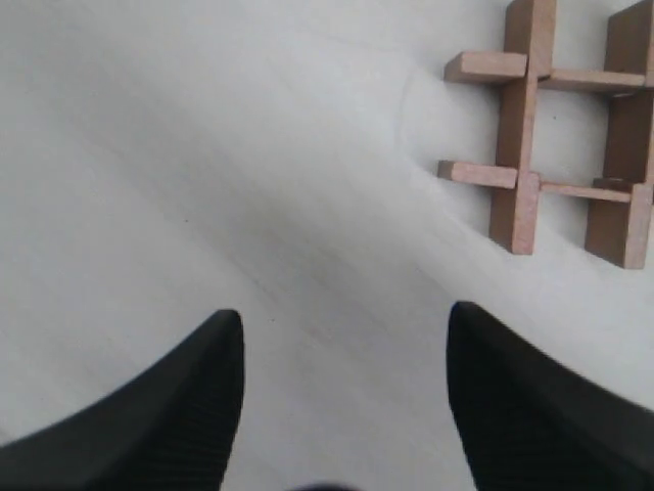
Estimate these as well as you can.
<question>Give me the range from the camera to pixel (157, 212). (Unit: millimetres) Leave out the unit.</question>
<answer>176</answer>
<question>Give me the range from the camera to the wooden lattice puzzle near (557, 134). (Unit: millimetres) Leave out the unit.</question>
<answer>168</answer>
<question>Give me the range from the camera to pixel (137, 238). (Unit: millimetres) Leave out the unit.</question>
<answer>177</answer>
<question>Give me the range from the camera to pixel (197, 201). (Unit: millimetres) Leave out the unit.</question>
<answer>175</answer>
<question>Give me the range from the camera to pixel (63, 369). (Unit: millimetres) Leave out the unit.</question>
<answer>186</answer>
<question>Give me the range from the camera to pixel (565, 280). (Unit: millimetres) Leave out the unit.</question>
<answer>175</answer>
